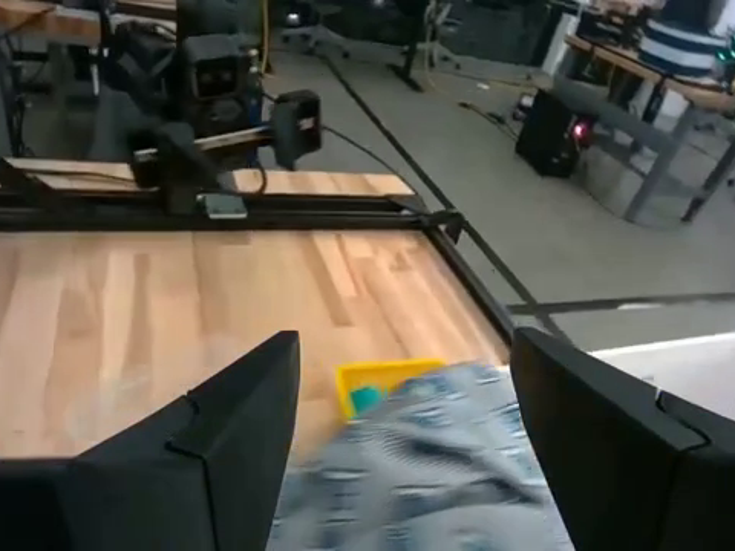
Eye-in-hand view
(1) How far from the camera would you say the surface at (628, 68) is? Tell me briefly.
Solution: Roughly 2940 mm.
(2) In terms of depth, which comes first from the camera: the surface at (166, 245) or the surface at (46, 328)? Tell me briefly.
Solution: the surface at (46, 328)
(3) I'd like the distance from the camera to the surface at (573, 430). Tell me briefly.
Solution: I'd estimate 79 mm.
